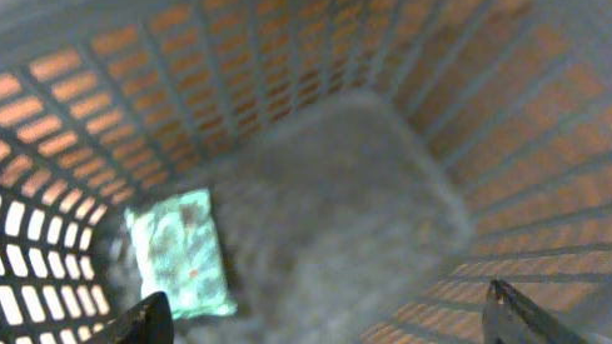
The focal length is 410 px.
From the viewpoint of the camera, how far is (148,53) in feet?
0.89

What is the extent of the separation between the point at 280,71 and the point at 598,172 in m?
0.26

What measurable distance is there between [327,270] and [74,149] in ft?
0.81

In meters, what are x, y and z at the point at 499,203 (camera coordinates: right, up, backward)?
(0.186, -0.030, -0.383)

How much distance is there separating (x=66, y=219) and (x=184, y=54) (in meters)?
0.19

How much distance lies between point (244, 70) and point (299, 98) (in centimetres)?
9.7

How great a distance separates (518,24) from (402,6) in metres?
0.11

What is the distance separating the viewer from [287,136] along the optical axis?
1.488 ft

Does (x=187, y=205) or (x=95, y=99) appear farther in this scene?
(x=187, y=205)

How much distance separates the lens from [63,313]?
312 millimetres

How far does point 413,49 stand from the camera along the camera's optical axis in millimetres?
388

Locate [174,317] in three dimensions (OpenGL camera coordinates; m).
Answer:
(-0.120, -0.132, -0.374)

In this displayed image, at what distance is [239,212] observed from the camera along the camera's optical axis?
16.65 inches

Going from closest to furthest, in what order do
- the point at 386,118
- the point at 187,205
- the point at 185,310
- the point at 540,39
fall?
the point at 540,39 < the point at 185,310 < the point at 187,205 < the point at 386,118

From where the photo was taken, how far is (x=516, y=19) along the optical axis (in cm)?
28.1

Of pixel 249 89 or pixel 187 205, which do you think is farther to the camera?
pixel 187 205

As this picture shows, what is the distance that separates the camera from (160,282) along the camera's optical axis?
0.36m

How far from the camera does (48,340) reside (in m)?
0.28

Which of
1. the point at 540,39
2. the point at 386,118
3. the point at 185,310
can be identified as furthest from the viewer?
the point at 386,118

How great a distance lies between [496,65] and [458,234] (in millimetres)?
190

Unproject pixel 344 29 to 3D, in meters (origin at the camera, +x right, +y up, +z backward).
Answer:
(0.035, 0.130, -0.367)

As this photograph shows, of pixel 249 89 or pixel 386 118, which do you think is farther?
pixel 386 118

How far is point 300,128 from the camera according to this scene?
1.502ft
